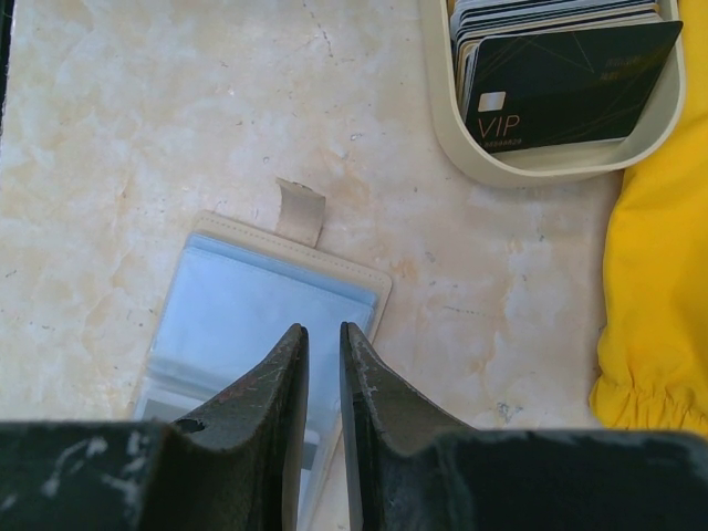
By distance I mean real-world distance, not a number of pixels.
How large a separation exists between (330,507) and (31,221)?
0.682 ft

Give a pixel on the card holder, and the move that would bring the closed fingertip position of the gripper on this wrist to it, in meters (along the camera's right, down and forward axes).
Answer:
(245, 310), offset (-0.043, 0.000, 0.081)

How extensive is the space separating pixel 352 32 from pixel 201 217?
0.121 m

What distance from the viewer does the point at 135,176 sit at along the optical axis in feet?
0.773

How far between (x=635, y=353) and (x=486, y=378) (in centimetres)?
7.1

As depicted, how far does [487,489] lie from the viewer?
3.1cm

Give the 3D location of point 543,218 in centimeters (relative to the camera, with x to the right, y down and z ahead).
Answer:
(9.7, -2.4, 24.8)

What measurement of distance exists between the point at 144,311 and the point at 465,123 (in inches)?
7.01

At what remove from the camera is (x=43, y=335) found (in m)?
0.232

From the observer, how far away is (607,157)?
0.229 m

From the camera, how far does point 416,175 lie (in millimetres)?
244

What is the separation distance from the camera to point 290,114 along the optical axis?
0.241 meters

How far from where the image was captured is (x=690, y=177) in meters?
0.222

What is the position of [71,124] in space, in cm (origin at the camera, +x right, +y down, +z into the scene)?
(-14.2, -7.1, 23.4)

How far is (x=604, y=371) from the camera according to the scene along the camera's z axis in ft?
0.757

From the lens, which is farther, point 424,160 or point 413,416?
point 424,160

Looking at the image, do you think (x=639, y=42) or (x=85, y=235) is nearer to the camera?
(x=639, y=42)

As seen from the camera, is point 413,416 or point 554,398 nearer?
point 413,416
